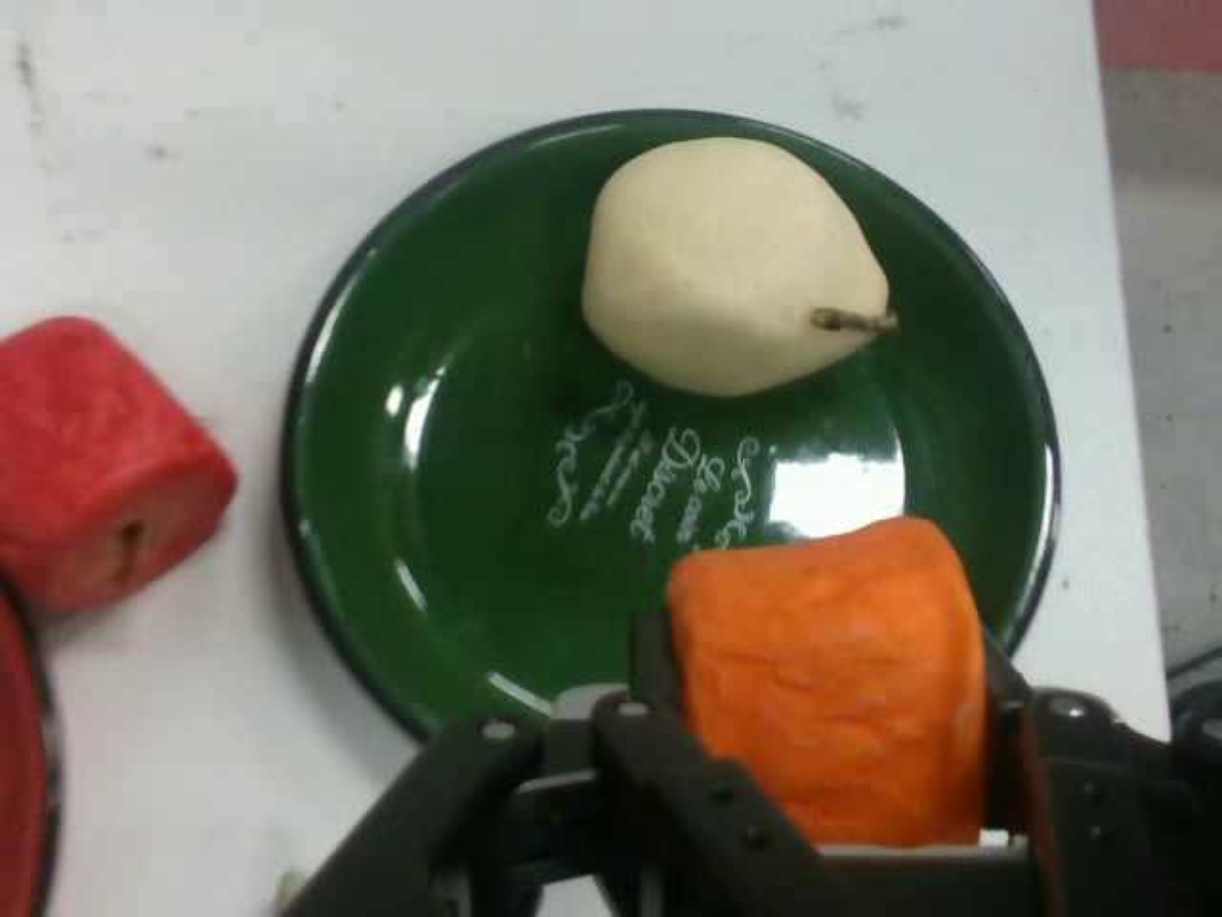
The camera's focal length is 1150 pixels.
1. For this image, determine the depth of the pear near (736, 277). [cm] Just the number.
31.5
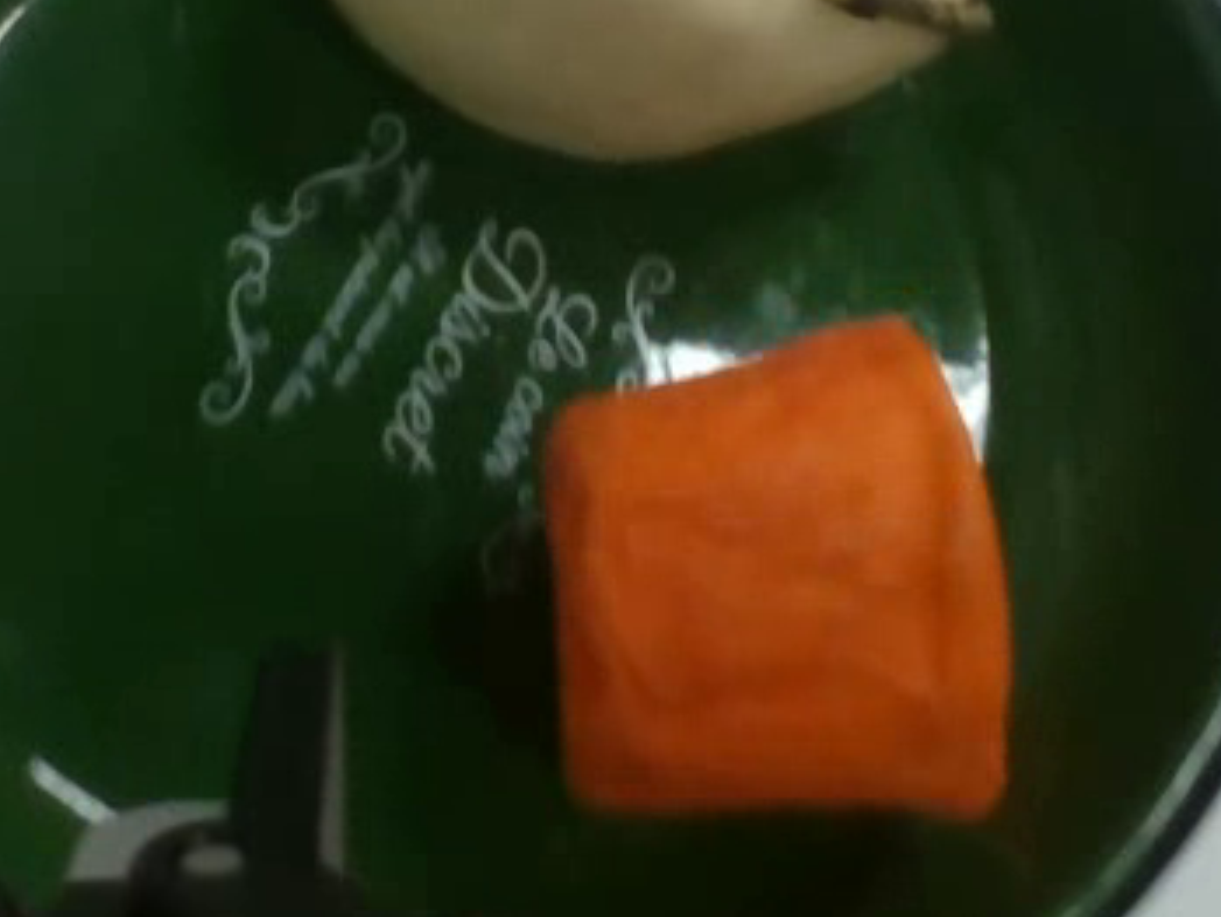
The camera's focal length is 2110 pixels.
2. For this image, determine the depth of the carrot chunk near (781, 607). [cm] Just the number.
23.5
